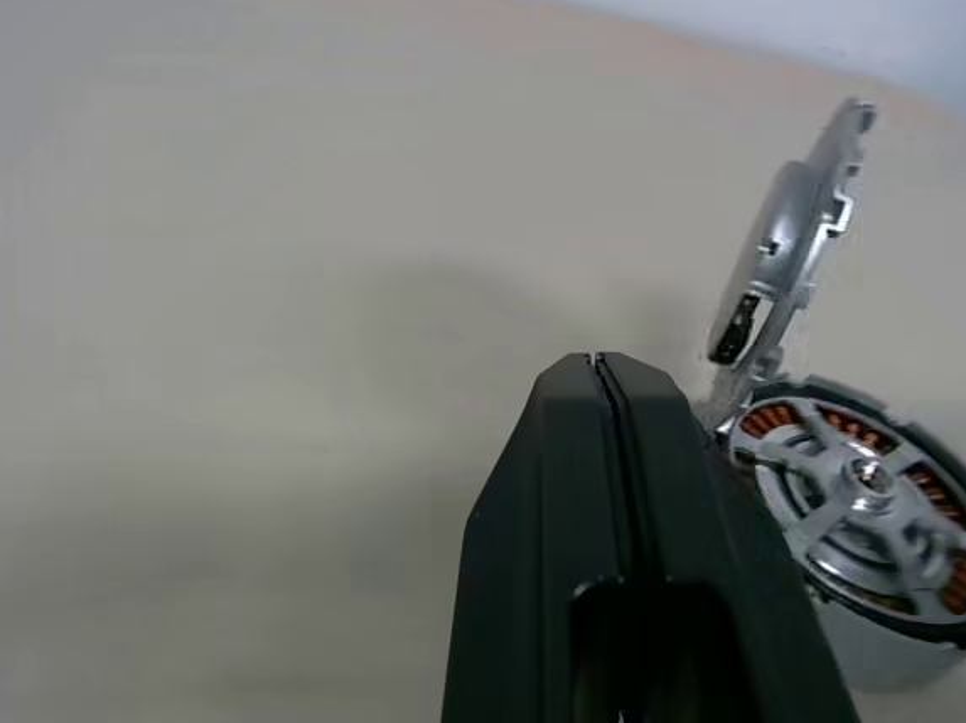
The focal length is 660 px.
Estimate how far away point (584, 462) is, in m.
0.066
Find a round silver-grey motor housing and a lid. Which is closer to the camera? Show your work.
Round silver-grey motor housing: at (912, 567), depth ≈ 17.0 cm
Lid: at (803, 216), depth ≈ 13.4 cm
Compare the depths: 13.4 < 17.0
Closer: lid
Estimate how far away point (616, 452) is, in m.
0.069
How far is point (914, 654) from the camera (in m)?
0.157
